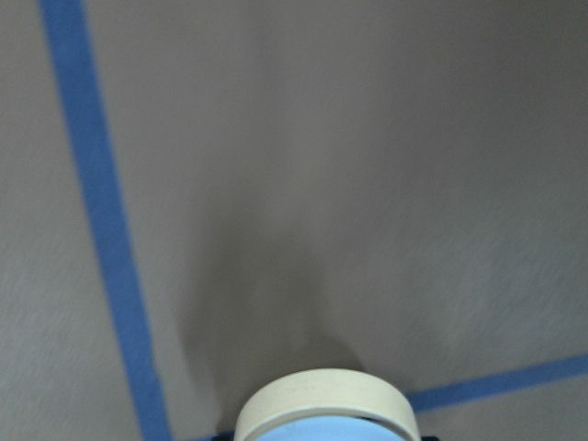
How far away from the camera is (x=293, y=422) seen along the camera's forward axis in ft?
0.489
